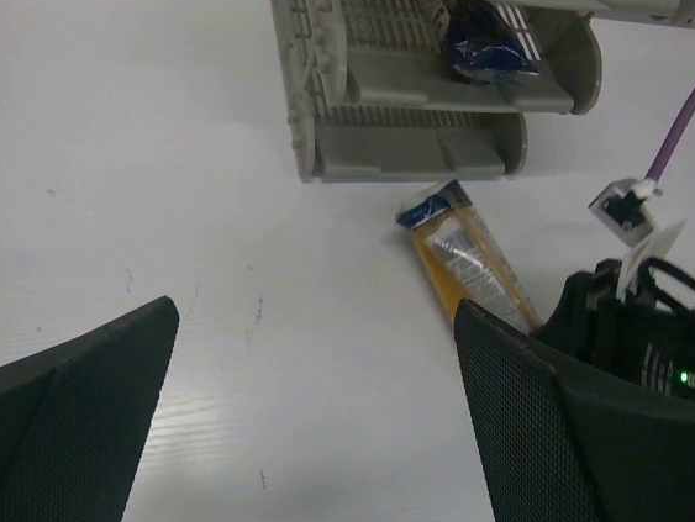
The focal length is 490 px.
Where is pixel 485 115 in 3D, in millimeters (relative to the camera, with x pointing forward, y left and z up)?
(546, -155, 164)

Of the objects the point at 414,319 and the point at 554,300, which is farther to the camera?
the point at 554,300

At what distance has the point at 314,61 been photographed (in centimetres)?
39.1

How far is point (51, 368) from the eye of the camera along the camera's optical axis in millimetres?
88

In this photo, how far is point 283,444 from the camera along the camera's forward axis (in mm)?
367

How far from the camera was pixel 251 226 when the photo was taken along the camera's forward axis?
429 mm

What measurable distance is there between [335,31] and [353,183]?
166 mm

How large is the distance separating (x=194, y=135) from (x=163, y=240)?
0.11m

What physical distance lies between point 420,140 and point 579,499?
0.48 m

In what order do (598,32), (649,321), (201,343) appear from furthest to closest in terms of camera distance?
(598,32)
(201,343)
(649,321)

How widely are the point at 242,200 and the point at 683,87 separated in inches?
26.91

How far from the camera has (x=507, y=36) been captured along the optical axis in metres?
0.41

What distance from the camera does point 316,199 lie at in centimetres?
46.0

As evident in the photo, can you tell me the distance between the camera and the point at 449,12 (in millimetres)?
409

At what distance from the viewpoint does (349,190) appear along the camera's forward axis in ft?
1.55

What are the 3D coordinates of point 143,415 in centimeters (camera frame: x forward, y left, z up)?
(12.3, 5.3, -4.0)

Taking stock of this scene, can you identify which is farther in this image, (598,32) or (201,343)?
(598,32)

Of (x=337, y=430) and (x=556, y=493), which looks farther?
(x=337, y=430)

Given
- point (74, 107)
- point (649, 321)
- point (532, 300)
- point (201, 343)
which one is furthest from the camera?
point (532, 300)

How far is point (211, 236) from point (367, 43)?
0.21 m

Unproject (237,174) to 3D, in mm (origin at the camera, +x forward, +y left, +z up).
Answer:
(445, 102, 80)

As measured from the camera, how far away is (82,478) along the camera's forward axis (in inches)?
3.66

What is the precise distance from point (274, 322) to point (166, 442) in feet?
0.39
